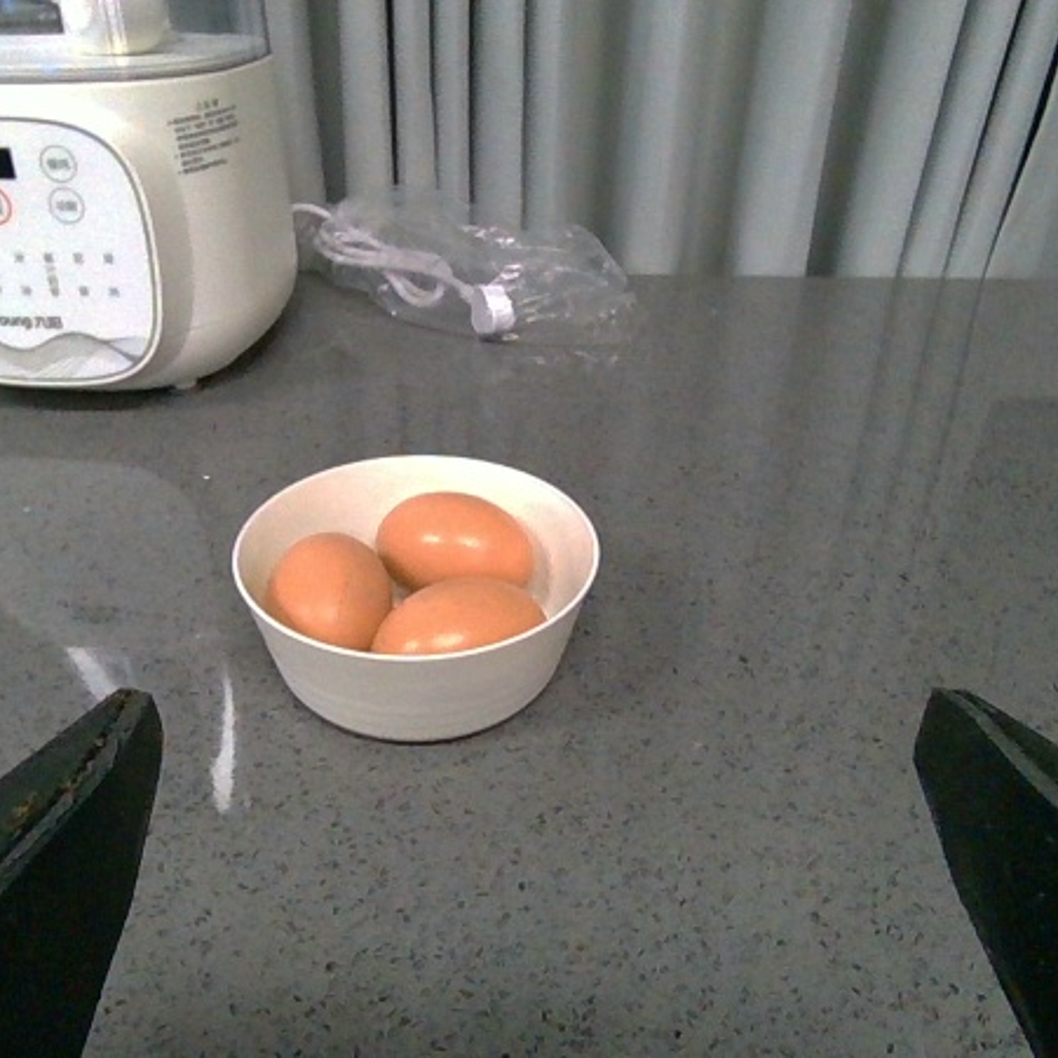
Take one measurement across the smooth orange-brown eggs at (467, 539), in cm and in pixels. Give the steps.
Real size ≈ 5.5 cm
Edges: (376, 541), (531, 538)
Size in the image = √((531 - 376)² + (541 - 538)²) = 155 px
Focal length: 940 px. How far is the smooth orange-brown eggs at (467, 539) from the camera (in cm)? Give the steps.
Depth = focal length · real size / size in the image = 940 · 5.5 / 155 = 33.4 cm
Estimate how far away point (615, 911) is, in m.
0.241
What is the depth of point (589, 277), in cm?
60.5
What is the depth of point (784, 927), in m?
0.237
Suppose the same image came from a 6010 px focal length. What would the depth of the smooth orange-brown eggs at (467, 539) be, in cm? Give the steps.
Depth = focal length · real size / size in the image = 6010 · 5.5 / 155 = 213.3 cm
